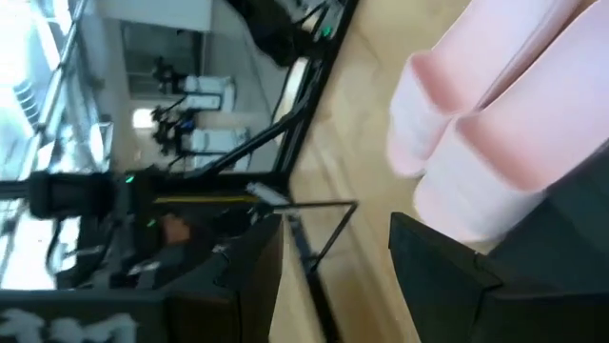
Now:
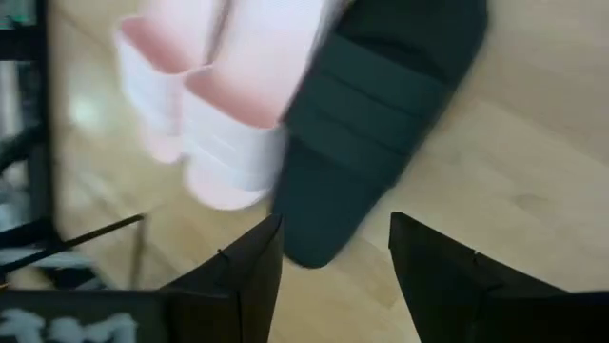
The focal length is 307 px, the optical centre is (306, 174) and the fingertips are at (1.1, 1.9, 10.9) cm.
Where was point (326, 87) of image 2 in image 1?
out of view
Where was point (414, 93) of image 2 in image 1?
out of view
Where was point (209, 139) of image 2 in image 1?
[457, 176]
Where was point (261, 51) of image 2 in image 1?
[546, 116]
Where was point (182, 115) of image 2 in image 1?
[436, 146]
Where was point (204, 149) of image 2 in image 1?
[446, 180]
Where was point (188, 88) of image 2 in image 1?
[457, 128]
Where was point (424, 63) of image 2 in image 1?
out of view
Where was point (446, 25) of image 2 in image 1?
out of view
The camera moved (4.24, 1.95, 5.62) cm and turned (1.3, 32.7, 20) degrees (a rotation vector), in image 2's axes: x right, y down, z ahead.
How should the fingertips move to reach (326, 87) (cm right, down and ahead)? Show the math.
Same point in image 1: out of view, so can't triangulate
Estimated depth: about 19.5 cm
Right of the camera = (x - centre x) * depth / focal length = (326 - 306) * 19.5 / 307 = 1.3 cm
Down from the camera = (y - centre y) * depth / focal length = (87 - 174) * 19.5 / 307 = -5.5 cm
From the fingertips = (right, down, depth) - fingertips = (1.3, -5.5, 19.5) - (1.1, 1.9, 10.9) = (0.2, -7.4, 8.6) cm
Between the fingers? no
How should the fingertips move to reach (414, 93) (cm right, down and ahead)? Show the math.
Same point in image 1: out of view, so can't triangulate
Estimated depth: about 17.2 cm
Right of the camera = (x - centre x) * depth / focal length = (414 - 306) * 17.2 / 307 = 6.1 cm
Down from the camera = (y - centre y) * depth / focal length = (93 - 174) * 17.2 / 307 = -4.5 cm
From the fingertips = (right, down, depth) - fingertips = (6.1, -4.5, 17.2) - (1.1, 1.9, 10.9) = (5.0, -6.4, 6.3) cm
Between the fingers? no
